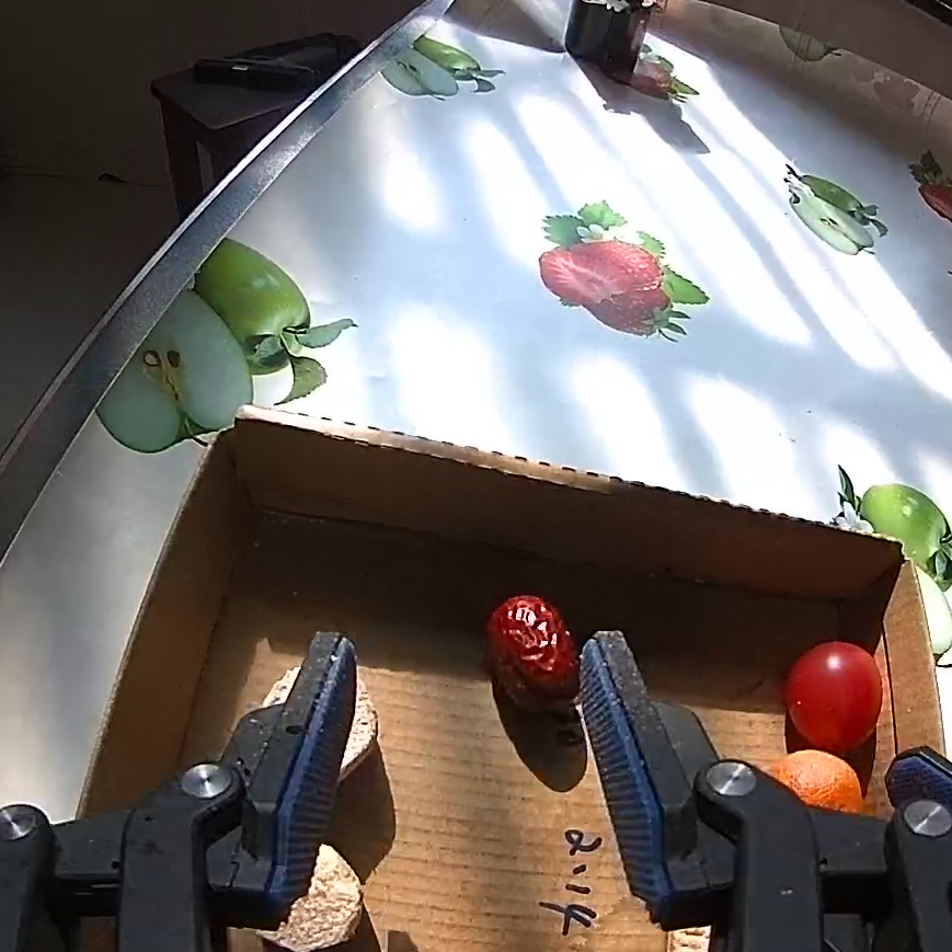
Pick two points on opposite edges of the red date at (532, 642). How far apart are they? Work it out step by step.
Real span ≈ 3.1 cm
Endpoints: (532, 595), (532, 713)
Apparent span = 713 - 595 = 118 px
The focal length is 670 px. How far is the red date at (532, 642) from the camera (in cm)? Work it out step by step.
Distance from the camera = focal length · real span / apparent span = 670 · 3.1 / 118 = 17.6 cm
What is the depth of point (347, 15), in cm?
103.1
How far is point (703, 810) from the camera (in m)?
0.07
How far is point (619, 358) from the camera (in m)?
0.25
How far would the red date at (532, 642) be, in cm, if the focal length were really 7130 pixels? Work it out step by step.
Distance from the camera = focal length · real span / apparent span = 7130 · 3.1 / 118 = 187.3 cm
